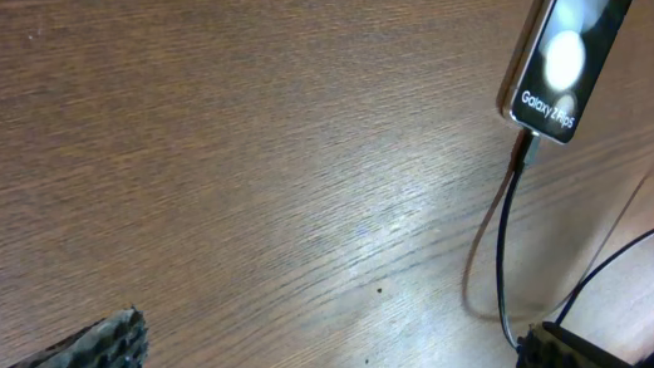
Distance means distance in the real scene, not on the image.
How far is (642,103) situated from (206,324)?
0.350 metres

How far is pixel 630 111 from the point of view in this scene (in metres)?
0.304

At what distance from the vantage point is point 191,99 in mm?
157

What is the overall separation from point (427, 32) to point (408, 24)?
0.012 metres

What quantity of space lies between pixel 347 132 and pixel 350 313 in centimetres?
10.3

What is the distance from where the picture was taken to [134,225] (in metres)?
0.160

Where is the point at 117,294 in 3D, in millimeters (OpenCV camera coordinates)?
(-84, 44, 164)

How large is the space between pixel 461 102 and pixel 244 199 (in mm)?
128

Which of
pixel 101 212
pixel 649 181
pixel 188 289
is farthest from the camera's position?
pixel 649 181

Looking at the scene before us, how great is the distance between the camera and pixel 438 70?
207 mm

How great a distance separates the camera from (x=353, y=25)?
17.9 centimetres

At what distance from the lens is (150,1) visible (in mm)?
142

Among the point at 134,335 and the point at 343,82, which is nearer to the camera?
the point at 134,335

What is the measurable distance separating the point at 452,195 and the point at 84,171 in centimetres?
18.4

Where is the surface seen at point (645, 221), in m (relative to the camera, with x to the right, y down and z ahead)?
(0.305, 0.036, 0.374)

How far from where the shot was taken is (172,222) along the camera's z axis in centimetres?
16.7

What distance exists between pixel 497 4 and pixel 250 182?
15.9 cm

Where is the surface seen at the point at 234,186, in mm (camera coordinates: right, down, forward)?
(-39, 1, 174)

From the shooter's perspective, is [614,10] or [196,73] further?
[614,10]

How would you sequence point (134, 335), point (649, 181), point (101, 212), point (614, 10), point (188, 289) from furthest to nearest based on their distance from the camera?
1. point (649, 181)
2. point (614, 10)
3. point (188, 289)
4. point (101, 212)
5. point (134, 335)

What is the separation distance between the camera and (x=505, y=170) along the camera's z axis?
0.833ft

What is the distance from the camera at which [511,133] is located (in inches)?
9.71

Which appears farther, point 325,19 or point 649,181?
point 649,181
